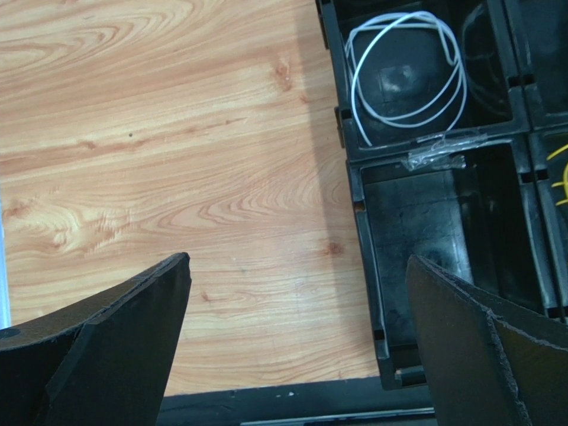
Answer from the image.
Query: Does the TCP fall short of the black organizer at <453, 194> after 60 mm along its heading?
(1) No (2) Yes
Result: 2
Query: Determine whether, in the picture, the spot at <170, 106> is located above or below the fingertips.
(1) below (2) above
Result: 2
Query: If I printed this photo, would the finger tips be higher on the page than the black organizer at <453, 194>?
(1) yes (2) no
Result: 2
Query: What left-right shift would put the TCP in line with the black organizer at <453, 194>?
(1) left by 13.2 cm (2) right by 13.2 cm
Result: 2
